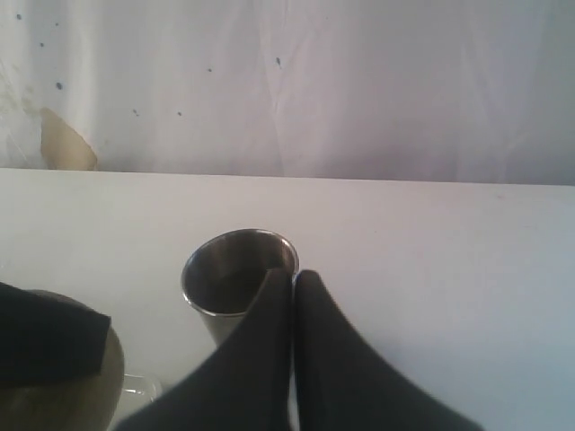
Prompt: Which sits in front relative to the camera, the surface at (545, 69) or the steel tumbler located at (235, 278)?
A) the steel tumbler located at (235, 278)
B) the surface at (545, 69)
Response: A

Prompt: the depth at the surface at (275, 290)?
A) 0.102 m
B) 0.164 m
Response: A

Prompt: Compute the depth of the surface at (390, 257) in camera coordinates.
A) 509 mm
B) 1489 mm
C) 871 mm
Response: A

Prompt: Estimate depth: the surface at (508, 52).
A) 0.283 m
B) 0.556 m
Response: B

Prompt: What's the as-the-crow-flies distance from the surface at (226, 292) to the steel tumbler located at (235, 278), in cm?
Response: 1.4 cm.

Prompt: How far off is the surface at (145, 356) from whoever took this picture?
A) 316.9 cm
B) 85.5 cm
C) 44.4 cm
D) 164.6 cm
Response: C

